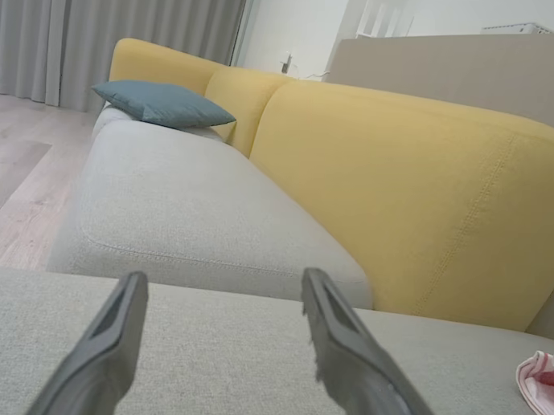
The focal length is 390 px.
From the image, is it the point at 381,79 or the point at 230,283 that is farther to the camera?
the point at 381,79

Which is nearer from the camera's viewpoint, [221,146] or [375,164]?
[375,164]

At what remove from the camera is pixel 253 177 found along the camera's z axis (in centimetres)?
115.9

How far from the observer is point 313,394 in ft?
1.032

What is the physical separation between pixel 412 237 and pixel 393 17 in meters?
1.494

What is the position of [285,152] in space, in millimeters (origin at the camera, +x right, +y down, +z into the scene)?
(23, -182, 1372)

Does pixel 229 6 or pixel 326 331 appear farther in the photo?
pixel 229 6

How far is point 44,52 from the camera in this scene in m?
3.146

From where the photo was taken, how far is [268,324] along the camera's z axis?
0.406 metres

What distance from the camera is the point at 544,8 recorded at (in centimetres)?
133.0

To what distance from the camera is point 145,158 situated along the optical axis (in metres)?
0.947

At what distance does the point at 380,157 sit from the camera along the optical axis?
90.4cm

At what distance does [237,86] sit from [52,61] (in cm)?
210.9

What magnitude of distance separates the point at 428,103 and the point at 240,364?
0.774 meters

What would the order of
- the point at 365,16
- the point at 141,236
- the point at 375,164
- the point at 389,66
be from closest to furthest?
1. the point at 141,236
2. the point at 375,164
3. the point at 389,66
4. the point at 365,16

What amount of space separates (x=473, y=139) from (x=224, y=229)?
45.0 centimetres

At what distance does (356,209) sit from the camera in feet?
3.048

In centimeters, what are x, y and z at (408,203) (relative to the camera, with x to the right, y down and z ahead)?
(24.6, -0.5, 79.4)

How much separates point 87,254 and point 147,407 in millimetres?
360

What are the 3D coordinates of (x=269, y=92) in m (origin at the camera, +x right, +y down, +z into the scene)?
(-0.036, -0.480, 1.718)

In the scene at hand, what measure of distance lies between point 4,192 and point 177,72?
1655 mm

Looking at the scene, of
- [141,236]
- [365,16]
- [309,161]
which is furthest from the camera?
[365,16]

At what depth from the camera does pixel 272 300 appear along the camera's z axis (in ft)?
1.543
